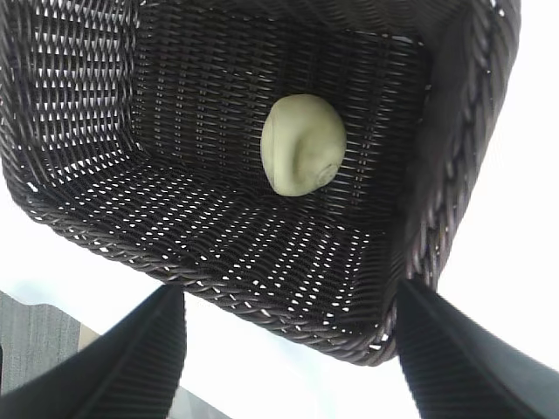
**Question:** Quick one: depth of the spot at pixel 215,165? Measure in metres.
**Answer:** about 0.333 metres

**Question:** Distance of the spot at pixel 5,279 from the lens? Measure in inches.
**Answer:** about 18.9 inches

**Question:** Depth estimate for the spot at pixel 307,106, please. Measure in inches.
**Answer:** about 11.0 inches

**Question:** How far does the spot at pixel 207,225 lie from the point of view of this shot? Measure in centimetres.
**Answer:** about 29.7 centimetres

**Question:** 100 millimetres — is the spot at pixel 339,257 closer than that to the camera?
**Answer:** no

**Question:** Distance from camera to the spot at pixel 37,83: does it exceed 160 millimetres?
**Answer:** yes

